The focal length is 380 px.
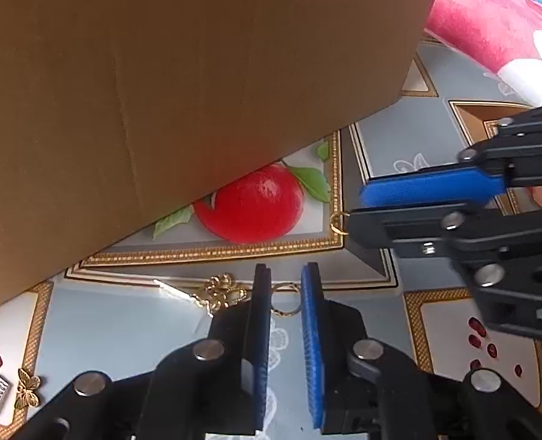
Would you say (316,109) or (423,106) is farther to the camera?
(423,106)

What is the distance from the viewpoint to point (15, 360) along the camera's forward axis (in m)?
0.11

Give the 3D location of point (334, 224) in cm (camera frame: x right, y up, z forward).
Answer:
(2.8, -0.2, 16.3)

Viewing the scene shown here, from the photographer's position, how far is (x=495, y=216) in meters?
0.10

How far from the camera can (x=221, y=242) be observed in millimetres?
152

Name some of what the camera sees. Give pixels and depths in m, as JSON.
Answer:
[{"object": "gold butterfly charm", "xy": [28, 386], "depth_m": 0.104}]

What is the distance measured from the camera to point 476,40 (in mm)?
308

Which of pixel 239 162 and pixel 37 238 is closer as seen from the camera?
pixel 37 238

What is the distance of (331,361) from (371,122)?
0.533 feet

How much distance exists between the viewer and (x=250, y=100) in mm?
136

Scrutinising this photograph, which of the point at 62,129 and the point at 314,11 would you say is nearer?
the point at 62,129

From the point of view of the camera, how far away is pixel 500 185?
119 millimetres

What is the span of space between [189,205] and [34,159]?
77mm

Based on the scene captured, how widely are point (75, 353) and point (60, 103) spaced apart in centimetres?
8.5

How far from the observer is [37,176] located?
9.5 centimetres

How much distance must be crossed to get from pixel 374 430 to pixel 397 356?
1.7cm

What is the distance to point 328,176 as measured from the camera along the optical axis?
0.590 ft

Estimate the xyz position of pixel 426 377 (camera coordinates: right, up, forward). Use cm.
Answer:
(3.3, -3.5, 7.2)
